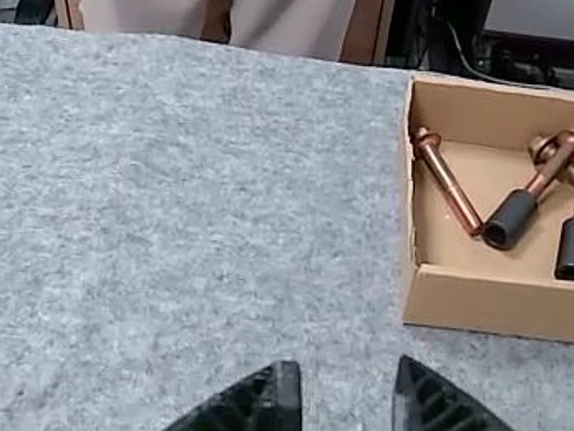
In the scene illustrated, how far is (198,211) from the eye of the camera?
0.40m

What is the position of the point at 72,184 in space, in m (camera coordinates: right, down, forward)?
(-0.117, -0.016, 0.420)

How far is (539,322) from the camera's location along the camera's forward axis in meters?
0.33

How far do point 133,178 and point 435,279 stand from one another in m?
0.19

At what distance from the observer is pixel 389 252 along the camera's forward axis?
0.38 metres

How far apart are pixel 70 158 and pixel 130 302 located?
0.12 meters

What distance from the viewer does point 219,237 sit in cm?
39.0

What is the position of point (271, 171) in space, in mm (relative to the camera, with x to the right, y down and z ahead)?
(-9, -25, 426)

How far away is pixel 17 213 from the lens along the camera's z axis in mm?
404

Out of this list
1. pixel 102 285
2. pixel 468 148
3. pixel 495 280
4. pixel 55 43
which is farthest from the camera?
pixel 55 43

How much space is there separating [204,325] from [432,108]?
18.6 centimetres

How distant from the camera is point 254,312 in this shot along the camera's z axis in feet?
1.17

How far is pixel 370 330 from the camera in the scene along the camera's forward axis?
1.138ft

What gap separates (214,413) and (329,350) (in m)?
0.23

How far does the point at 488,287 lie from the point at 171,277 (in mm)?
152

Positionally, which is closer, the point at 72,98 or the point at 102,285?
the point at 102,285

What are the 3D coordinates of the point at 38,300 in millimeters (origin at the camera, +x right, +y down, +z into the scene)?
(-117, 41, 362)

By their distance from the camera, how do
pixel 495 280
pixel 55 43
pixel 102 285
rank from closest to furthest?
pixel 495 280 → pixel 102 285 → pixel 55 43

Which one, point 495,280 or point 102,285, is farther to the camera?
point 102,285

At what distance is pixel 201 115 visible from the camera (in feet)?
1.51

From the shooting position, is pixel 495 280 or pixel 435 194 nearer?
pixel 495 280

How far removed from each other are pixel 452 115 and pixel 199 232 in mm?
162

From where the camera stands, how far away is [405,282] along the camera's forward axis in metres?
0.35
